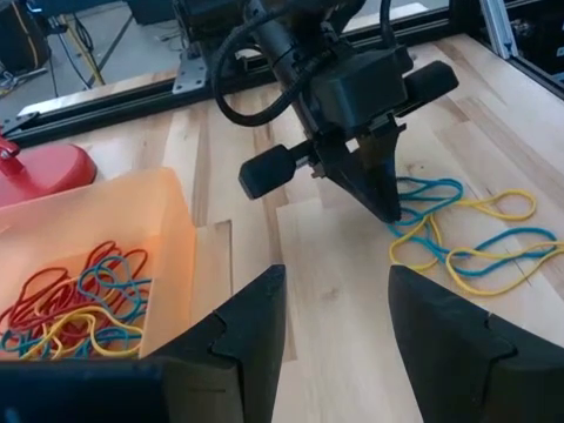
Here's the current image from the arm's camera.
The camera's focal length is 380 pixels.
The surface at x=549, y=163 is it farther from camera than the surface at x=490, y=349? Format: JSON -> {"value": true}
depth from camera for the surface at x=444, y=176
In cm, please. Roughly is fine. Format: JSON -> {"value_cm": 34}
Determine whether the surface at x=268, y=354 is positioned at a distance of less than 20 cm from the camera. Format: JSON -> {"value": true}
From the camera's viewpoint, is the surface at x=120, y=354 closer in than the surface at x=544, y=133? Format: JSON -> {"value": true}
the camera and the surface at x=287, y=129 less than 100 cm apart? Format: JSON -> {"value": true}
